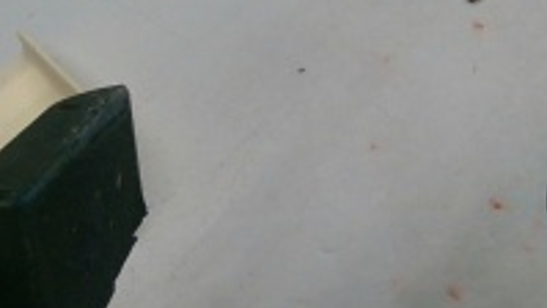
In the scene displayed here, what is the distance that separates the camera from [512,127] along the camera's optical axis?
17.6 centimetres

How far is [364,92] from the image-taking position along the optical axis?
200 millimetres

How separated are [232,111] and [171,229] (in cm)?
4.8

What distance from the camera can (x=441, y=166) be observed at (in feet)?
0.575

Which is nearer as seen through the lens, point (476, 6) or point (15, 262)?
point (15, 262)

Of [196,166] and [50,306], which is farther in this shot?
[196,166]

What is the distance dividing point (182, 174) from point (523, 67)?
0.382 feet

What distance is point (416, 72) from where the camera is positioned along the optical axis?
0.654 ft

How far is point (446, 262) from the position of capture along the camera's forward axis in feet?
0.516

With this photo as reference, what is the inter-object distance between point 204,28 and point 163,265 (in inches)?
4.06

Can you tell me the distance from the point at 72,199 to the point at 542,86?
0.151m

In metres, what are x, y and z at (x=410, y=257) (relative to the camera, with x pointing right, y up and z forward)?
(0.038, -0.028, 0.161)

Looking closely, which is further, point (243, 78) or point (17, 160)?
point (243, 78)

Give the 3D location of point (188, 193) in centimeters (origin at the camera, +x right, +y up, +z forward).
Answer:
(-2.7, -1.3, 19.4)

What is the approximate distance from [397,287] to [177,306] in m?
0.062

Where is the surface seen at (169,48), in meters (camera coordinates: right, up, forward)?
(-0.041, 0.042, 0.239)

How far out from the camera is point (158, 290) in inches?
6.91

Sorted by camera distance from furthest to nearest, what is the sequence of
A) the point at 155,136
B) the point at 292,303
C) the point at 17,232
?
the point at 155,136, the point at 292,303, the point at 17,232

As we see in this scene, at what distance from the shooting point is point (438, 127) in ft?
0.602

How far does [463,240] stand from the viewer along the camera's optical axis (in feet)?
0.523

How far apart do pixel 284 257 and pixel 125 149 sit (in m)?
0.078

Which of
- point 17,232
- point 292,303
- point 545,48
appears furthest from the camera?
point 545,48

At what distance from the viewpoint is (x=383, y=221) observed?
0.557 ft
